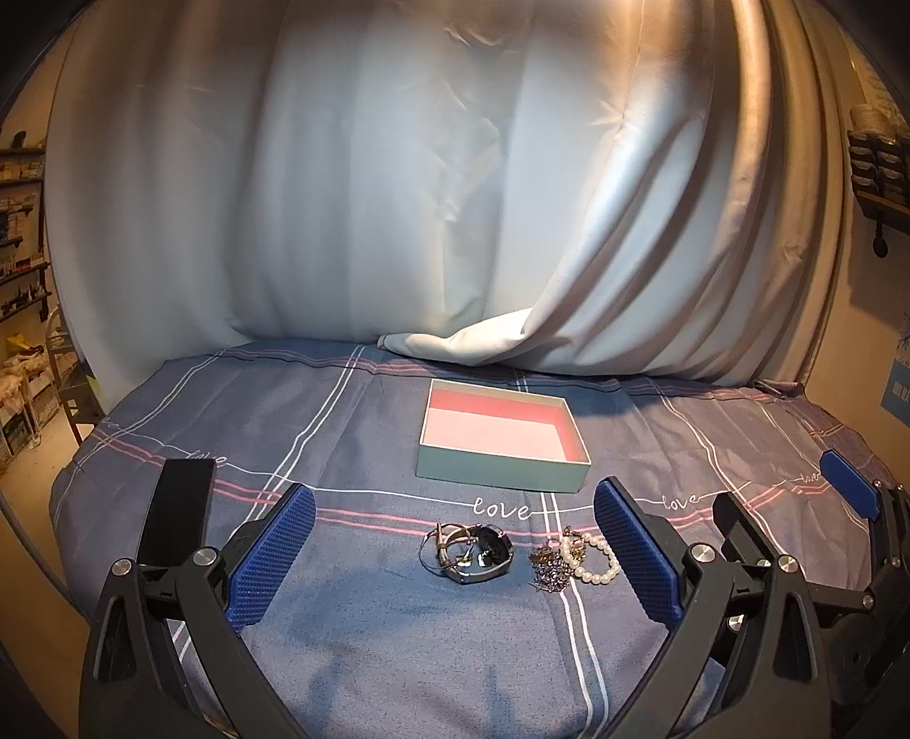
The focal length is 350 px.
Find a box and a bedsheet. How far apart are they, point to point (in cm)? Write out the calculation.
Box: pixel (482, 435), depth ≈ 48.1 cm
Bedsheet: pixel (368, 645), depth ≈ 19.9 cm
Difference across the image ≈ 15.8 cm
Depth difference = 48.1 - 19.9 = 28.2 cm
Straight-line distance = sqrt(difference across the image^2 + depth difference^2) = sqrt(15.8^2 + 28.2^2) = 32.3 cm
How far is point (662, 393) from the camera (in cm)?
63.1
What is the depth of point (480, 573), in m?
0.267
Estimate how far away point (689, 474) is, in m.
0.417
